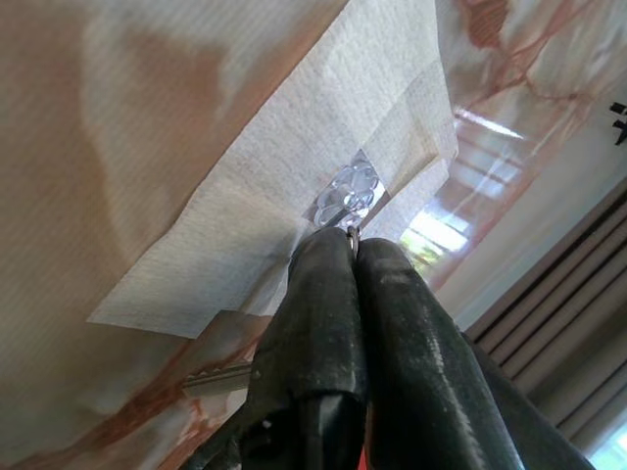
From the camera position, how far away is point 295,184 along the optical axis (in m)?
0.098

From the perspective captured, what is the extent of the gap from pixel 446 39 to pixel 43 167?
101mm

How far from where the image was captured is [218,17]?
6.3 cm

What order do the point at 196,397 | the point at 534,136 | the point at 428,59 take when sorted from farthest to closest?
the point at 534,136
the point at 196,397
the point at 428,59

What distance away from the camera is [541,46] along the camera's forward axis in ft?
0.525

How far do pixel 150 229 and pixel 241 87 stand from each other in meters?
0.033

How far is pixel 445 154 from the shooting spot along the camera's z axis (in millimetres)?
157

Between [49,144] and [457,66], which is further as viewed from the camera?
[457,66]

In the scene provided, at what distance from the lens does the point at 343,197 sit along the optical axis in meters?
0.119

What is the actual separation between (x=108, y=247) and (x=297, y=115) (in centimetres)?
4.6

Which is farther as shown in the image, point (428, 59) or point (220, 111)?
point (428, 59)

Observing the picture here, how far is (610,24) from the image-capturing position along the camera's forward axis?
0.666 ft

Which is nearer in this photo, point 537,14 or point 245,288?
point 245,288

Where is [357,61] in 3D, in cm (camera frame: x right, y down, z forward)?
(1.0, -3.8, 8.7)

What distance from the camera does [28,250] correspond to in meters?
0.065

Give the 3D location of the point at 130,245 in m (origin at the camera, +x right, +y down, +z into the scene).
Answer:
(-0.035, 0.003, 0.077)

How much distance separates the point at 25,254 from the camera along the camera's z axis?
0.065m

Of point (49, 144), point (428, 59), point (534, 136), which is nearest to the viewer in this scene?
point (49, 144)

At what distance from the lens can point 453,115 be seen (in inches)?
5.54

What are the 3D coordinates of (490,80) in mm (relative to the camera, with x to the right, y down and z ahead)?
(67, -56, 146)

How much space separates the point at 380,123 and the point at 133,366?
91 millimetres

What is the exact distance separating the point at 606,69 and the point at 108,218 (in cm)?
30.1
